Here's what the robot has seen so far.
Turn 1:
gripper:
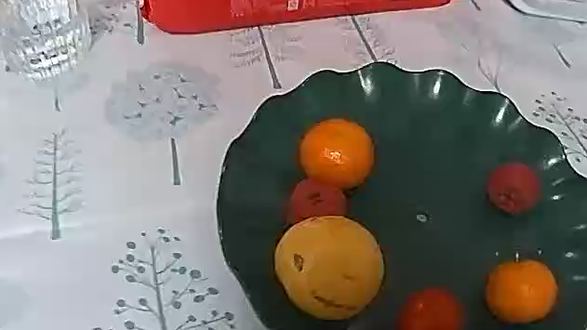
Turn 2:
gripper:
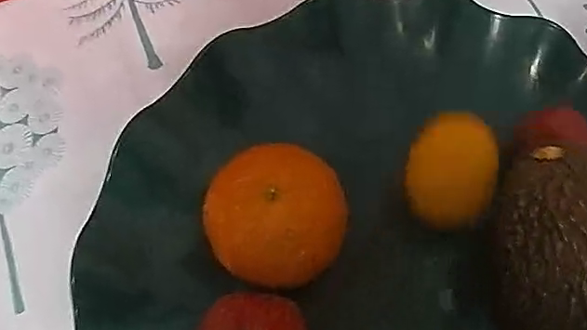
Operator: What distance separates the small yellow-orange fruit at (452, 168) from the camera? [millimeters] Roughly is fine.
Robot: 172
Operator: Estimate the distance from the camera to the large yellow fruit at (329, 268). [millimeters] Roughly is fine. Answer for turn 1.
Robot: 278
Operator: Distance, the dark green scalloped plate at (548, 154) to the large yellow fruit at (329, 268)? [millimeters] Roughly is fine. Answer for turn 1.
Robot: 195
